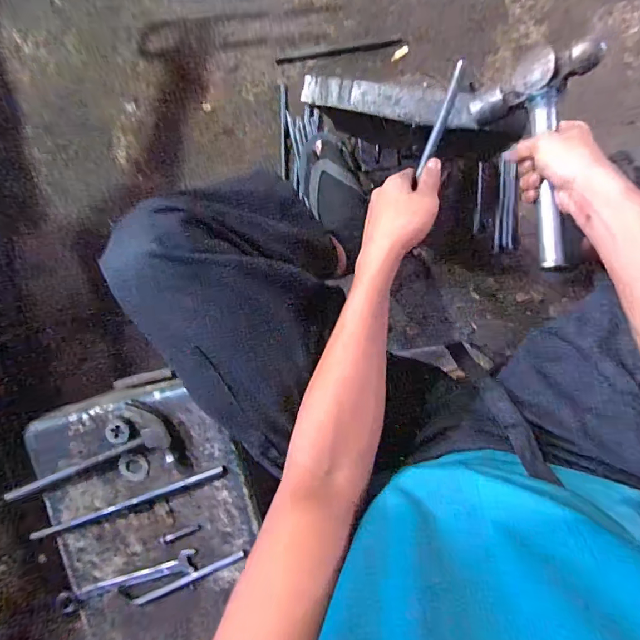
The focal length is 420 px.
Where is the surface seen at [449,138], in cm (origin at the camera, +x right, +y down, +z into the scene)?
(26.2, -36.5, 84.1)

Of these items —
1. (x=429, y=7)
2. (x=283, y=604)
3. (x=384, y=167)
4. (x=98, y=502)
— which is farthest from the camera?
(x=429, y=7)

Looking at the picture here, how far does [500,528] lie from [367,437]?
0.13m

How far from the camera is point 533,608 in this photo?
0.25m

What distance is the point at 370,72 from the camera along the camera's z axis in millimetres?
914

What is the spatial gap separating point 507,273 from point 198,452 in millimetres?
712

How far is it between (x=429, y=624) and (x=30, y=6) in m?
1.38

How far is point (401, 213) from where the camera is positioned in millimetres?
428

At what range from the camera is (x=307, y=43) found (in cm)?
91.9

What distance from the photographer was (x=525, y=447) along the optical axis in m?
0.40

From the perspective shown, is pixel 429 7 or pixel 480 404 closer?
pixel 480 404

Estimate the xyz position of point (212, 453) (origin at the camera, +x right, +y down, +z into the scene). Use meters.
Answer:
(-0.154, 0.191, 0.595)

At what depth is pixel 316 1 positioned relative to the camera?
3.017ft

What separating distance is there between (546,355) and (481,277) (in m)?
0.47

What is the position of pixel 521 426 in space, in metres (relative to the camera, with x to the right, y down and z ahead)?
(0.198, 0.105, 0.412)

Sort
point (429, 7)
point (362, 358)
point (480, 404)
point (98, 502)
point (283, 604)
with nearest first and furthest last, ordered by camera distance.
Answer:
point (283, 604) → point (362, 358) → point (480, 404) → point (98, 502) → point (429, 7)

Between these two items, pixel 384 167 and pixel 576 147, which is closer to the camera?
pixel 576 147

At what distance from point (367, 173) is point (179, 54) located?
57.3cm

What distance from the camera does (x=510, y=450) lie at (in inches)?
15.81

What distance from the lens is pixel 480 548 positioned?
0.976ft

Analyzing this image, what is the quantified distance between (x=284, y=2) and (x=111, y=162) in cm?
53.0

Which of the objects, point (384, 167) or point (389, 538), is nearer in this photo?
point (389, 538)

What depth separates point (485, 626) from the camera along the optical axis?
0.791 feet
